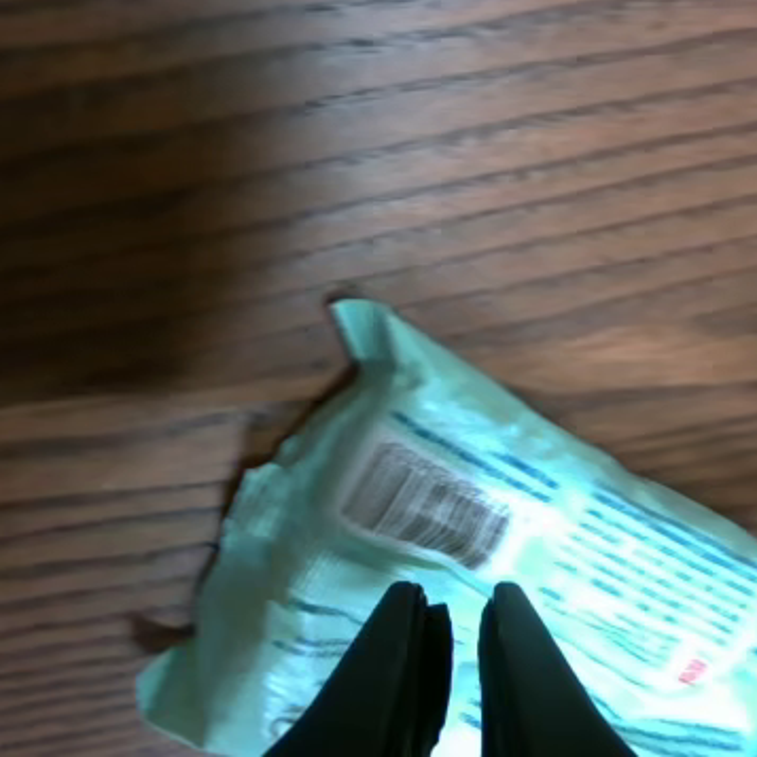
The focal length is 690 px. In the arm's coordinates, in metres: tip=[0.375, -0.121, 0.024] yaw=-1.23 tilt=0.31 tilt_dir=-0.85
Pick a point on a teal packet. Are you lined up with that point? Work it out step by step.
Teal packet: at (429, 488)
Spot straight below the gripper: (417, 577)
Error right in the picture: about 0.002 m
Error up in the picture: about 0.014 m
Picture right, in the arm's axes = (cos(yaw), sin(yaw)) = (cos(-1.23), sin(-1.23)) = (0.334, -0.942)
Picture up, in the arm's axes = (-sin(yaw), cos(yaw)) = (0.942, 0.334)
Move = error right * picture right + error up * picture up = 0.002 * (0.334, -0.942) + 0.014 * (0.942, 0.334) = (0.014, 0.003) m
Target = tip + move = (0.375, -0.121) + (0.014, 0.003) = (0.389, -0.118) m
Length of the move = sqrt(0.014^2 + 0.003^2) = 0.014 m
Lined up (within 0.02 m)? 0.014 < 0.02, so yes
